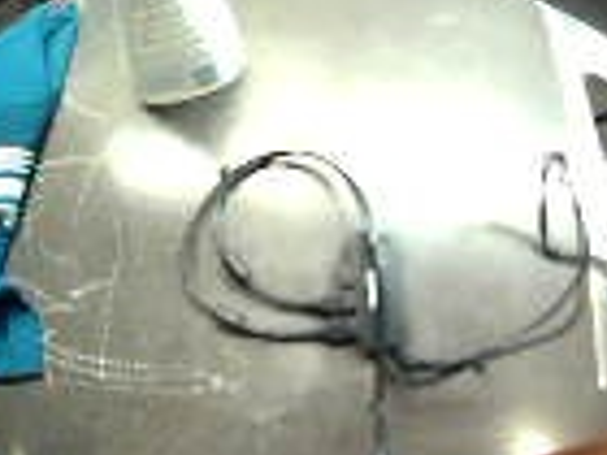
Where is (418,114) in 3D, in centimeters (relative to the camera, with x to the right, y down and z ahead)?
(9.8, -10.3, 29.9)

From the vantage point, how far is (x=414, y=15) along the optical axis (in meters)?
0.332

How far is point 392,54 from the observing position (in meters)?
0.317

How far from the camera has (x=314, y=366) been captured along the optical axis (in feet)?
0.824

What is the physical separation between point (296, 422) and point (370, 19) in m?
0.379

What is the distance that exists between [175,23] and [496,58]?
1.023ft

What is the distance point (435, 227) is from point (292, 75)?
0.616 feet

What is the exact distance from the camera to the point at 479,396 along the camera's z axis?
245mm

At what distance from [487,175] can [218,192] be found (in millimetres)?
229

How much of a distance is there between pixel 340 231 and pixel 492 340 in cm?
15.1

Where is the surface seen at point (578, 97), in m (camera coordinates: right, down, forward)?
(0.299, -0.161, 0.303)

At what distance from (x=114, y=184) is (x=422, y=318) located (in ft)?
0.936

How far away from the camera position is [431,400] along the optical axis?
250 mm

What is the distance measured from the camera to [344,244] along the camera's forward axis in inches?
10.63

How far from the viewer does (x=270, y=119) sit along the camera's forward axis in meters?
0.301

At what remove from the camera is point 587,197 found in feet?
0.897

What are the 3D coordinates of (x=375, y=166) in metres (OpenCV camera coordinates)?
(0.057, -0.050, 0.287)

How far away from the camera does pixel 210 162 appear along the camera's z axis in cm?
29.4
